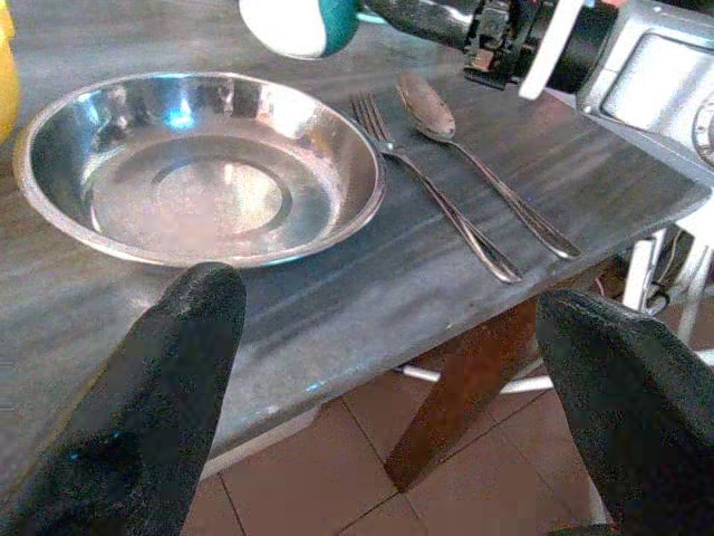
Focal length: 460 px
Depth-wise, of the point at [15, 305] and the point at [227, 54], the nearer is the point at [15, 305].
From the camera's viewpoint, the closer of the point at [646, 409] and the point at [262, 25] is the point at [646, 409].
The point at [267, 308] lies at roughly 7.3 in from the camera.
The camera is separated from the point at [472, 278] by 8.7 in.
The depth at the point at [26, 135] is 7.3 in.
